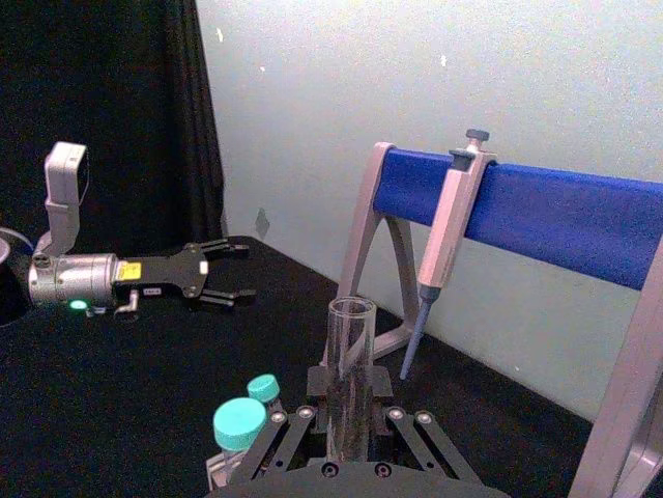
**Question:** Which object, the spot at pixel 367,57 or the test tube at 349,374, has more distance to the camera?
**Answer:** That would be the spot at pixel 367,57.

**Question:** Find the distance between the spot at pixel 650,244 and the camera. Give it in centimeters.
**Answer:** Around 25.5 centimeters.

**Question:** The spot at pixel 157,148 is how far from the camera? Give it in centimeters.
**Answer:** I'd say 95.9 centimeters.

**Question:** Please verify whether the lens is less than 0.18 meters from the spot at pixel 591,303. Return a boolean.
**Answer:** false

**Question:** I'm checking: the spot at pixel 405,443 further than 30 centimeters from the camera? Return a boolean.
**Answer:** false

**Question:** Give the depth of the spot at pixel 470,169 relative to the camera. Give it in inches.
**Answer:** I'd estimate 13.0 inches.

